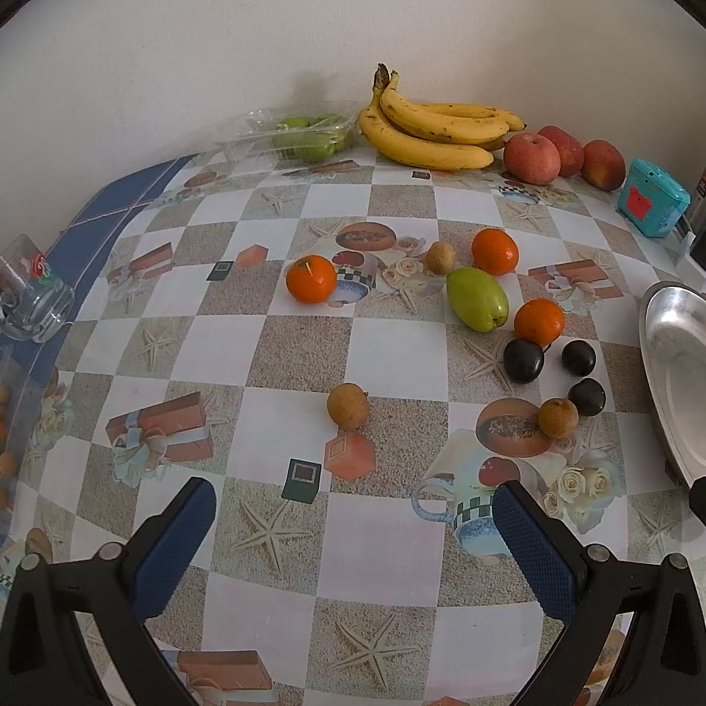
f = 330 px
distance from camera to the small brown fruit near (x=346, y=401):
7.3 inches.
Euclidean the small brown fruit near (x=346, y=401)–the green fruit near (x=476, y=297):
4.2 inches.
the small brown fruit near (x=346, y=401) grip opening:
0.9 inches.
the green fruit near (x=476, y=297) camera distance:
7.8 inches.
